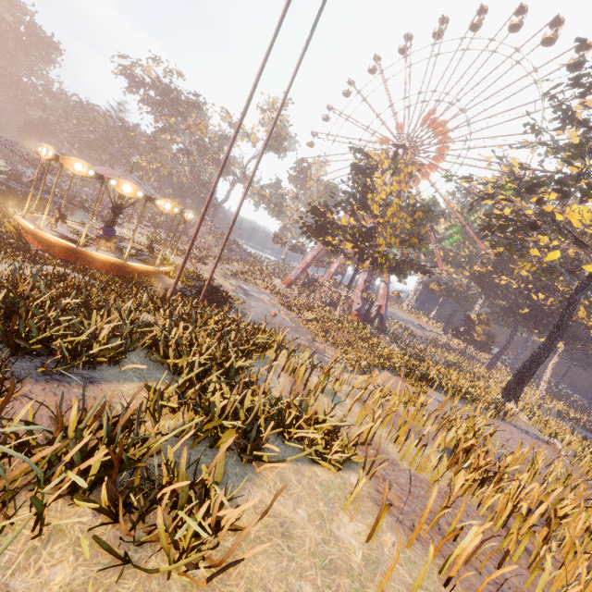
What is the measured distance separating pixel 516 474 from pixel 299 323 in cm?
2121

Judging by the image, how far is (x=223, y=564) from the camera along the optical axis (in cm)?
372

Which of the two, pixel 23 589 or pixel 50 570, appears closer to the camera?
pixel 23 589

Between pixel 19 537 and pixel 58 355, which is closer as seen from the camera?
pixel 19 537

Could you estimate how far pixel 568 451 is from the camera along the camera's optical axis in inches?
738

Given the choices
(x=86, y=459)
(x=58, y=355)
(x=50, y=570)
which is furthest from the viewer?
(x=58, y=355)

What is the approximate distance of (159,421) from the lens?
5.34 meters

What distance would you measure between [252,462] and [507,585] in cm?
537

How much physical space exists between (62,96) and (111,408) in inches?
3896

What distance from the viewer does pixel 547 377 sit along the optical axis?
46.8 metres

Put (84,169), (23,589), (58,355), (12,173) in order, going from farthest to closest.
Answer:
(12,173), (84,169), (58,355), (23,589)

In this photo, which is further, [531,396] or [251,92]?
[531,396]

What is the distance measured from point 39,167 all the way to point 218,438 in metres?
16.9

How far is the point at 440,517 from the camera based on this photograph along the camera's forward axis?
6.41m

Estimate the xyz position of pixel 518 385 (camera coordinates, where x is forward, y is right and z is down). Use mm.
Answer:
(23906, 17967, 7209)

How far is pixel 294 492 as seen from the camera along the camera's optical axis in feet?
17.7

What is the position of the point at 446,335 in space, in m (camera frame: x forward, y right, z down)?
(68.06, 34.56, 9.04)

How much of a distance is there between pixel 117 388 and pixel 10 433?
6.83ft

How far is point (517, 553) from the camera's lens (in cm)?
645

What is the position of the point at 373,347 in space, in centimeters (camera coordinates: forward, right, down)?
(2402, 627, 417)

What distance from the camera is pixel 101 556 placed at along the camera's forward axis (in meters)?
3.27

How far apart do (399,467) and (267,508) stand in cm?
493

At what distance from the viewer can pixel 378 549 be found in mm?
4996
